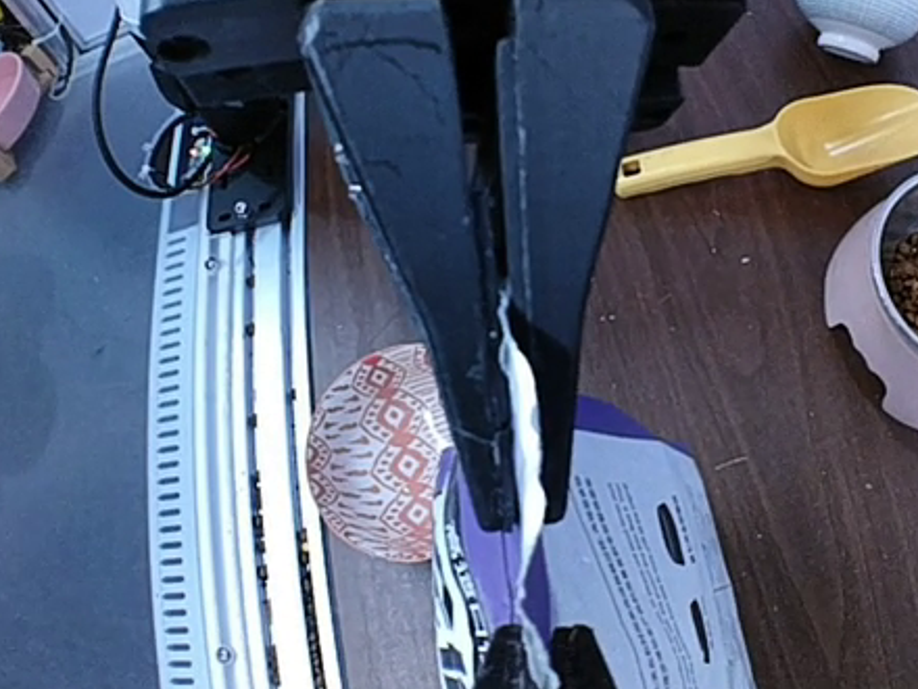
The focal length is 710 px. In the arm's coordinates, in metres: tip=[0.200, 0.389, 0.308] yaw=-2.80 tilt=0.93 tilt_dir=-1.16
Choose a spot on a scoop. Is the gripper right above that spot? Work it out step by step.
Scoop: pixel (831, 138)
Spot straight below the gripper: (598, 642)
Error right in the picture ≈ 0.169 m
Error up in the picture ≈ 0.288 m
Picture right, in the arm's axes = (cos(yaw), sin(yaw)) = (cos(-2.80), sin(-2.80)) = (-0.942, -0.335)
Picture up, in the arm's axes = (-sin(yaw), cos(yaw)) = (0.335, -0.942)
Move = error right * picture right + error up * picture up = 0.169 * (-0.942, -0.335) + 0.288 * (0.335, -0.942) = (-0.063, -0.328) m
Target = tip + move = (0.200, 0.389) + (-0.063, -0.328) = (0.137, 0.061) m
Length of the move = sqrt((-0.063)^2 + (-0.328)^2) = 0.334 m
Lined up (within 0.02 m)? 0.334 >= 0.02, so no
